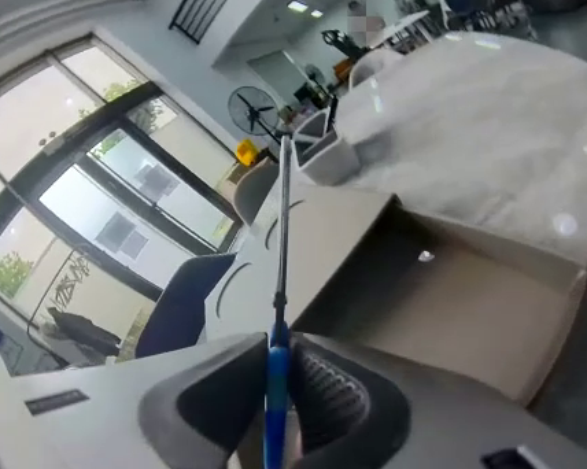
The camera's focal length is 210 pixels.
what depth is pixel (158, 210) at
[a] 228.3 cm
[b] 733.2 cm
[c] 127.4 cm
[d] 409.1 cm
a

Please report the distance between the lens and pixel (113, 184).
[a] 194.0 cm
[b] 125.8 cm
a

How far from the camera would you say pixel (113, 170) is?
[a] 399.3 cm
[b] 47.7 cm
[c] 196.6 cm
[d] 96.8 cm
c

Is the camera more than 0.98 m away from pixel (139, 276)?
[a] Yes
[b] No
a

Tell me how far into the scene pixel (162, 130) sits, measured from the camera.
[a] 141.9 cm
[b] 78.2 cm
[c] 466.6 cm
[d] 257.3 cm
d

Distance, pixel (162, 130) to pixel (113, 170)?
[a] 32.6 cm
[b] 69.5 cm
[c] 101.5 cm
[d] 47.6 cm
c

